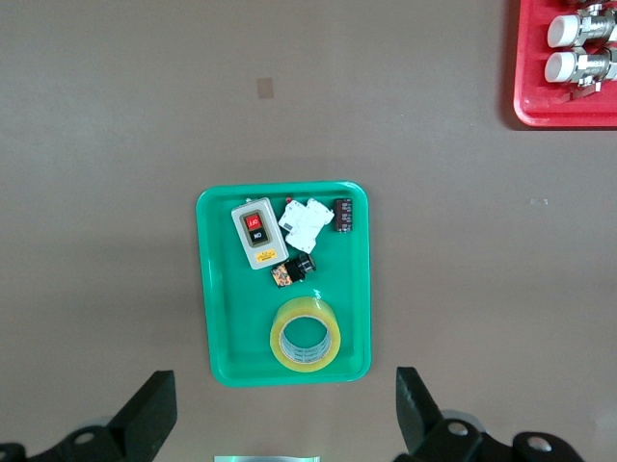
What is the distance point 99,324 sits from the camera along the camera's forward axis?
62.3cm

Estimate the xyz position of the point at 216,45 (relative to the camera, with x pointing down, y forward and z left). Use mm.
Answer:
(-283, 553, 142)

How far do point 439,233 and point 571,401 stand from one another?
40.6cm

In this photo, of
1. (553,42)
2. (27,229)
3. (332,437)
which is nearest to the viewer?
(553,42)

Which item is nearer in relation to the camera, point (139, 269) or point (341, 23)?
point (341, 23)

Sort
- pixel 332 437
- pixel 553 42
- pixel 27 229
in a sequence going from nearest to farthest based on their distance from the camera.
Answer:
pixel 553 42
pixel 27 229
pixel 332 437

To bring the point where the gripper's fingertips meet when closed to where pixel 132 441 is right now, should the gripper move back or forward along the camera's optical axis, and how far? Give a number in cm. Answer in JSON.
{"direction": "back", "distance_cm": 4.9}

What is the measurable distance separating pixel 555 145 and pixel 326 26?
40.6 centimetres

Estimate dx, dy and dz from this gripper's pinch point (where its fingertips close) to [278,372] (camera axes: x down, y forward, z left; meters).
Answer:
(0.170, 0.463, 0.046)

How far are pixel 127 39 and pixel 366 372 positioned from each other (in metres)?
0.65

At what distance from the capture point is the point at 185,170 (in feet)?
1.91

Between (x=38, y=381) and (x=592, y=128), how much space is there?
1.01 m

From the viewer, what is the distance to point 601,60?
534 millimetres

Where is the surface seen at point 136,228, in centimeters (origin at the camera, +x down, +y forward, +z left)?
(-1.1, 59.7, 28.1)

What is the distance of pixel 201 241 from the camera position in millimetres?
581

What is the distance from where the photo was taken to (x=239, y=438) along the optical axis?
66.8 cm

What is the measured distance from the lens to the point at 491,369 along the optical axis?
655mm

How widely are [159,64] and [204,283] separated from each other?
1.112 feet

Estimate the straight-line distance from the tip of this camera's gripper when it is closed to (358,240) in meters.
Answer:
0.45

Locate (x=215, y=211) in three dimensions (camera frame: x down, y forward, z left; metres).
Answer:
(-0.038, 0.587, 0.151)

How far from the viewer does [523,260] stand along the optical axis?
0.62 m

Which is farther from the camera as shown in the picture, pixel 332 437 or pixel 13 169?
pixel 332 437

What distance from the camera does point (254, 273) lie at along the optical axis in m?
0.61

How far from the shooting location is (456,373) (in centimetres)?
65.5

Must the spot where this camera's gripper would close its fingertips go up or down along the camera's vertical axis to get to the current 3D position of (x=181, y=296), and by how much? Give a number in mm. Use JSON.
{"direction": "down", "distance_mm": 40}

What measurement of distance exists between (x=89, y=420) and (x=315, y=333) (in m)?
0.43

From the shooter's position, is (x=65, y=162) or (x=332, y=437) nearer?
(x=65, y=162)
